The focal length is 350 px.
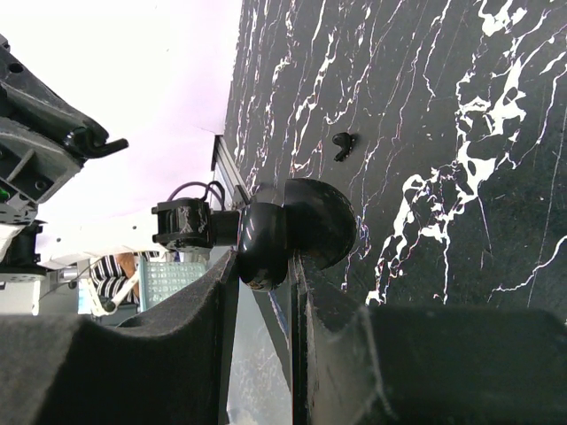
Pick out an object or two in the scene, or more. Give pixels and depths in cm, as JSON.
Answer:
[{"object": "open charging case", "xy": [306, 222], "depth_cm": 13.5}, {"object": "table", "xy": [443, 88], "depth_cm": 22.7}]

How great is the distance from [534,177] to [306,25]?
0.32 meters

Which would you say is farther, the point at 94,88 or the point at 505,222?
the point at 94,88

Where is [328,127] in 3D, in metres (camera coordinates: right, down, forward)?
(0.046, -0.091, 0.362)

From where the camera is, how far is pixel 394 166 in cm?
27.1

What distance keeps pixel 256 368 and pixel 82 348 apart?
606mm

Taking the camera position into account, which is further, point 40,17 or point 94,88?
point 94,88

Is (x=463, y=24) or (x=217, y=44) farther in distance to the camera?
(x=217, y=44)

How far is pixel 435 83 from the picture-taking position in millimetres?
233

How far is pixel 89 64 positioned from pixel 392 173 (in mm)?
639

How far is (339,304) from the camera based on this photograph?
86 millimetres

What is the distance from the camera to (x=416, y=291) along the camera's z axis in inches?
9.83

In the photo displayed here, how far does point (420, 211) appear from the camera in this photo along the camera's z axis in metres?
0.25

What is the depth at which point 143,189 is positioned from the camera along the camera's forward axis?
0.83m

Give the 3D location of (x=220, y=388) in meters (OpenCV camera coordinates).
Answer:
(-0.017, 0.046, 0.092)

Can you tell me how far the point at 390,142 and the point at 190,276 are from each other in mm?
754

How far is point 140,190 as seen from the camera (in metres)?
0.83

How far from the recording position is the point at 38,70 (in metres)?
0.63
